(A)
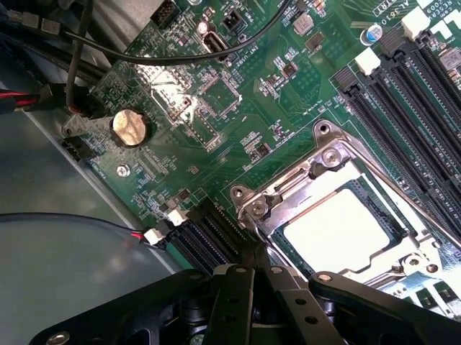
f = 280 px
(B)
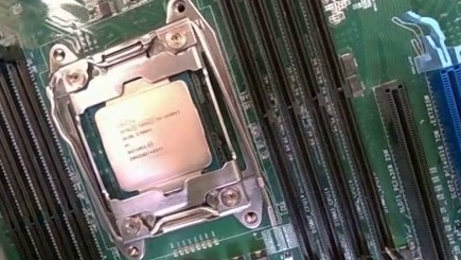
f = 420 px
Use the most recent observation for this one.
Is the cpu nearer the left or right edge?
left
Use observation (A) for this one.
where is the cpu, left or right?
right
